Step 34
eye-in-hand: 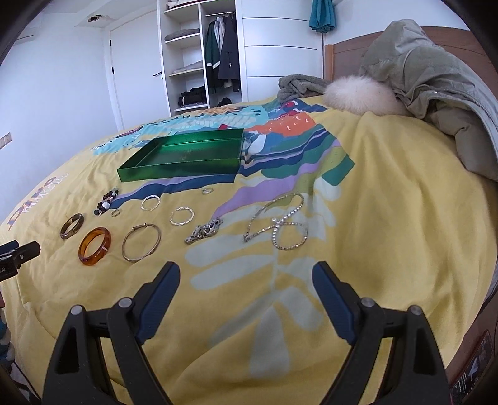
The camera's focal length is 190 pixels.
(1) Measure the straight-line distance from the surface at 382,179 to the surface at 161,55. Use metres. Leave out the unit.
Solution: 1.94
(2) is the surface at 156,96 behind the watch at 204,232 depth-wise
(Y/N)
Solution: Y.
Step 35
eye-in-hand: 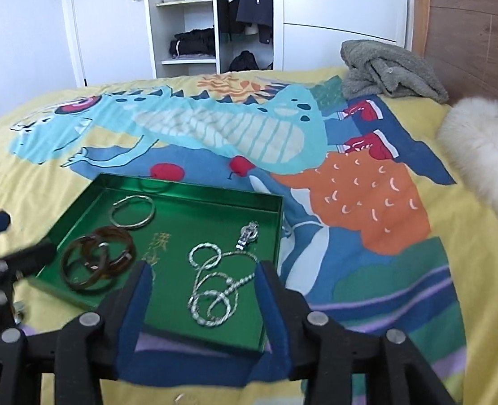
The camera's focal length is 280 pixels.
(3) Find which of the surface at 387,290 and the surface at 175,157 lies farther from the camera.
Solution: surface at 175,157
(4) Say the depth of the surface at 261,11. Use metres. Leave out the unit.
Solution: 1.19
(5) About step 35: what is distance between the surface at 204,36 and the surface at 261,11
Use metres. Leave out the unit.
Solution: 0.41
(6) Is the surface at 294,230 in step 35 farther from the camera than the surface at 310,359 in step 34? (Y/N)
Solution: Y.
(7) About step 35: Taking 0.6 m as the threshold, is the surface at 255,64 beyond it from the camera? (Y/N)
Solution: Y.
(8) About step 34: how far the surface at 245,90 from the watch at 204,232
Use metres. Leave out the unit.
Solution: 1.60
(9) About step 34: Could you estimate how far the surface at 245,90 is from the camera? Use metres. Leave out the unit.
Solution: 1.44
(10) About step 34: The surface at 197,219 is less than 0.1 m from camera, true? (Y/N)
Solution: N.
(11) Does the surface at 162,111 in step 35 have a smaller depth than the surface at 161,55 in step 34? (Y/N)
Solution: Y.
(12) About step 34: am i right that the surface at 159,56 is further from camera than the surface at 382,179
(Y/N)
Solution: Y.
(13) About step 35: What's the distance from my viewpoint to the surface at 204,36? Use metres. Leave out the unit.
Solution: 1.42
